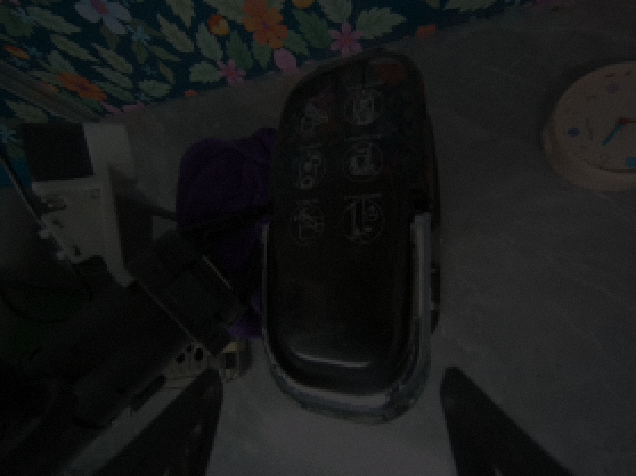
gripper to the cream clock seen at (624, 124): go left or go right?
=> Going by the photo, right.
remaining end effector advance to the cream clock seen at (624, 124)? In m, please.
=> 0.236 meters along the approach axis.
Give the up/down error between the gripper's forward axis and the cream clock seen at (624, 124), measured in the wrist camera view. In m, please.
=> Around 0.057 meters up, I think.
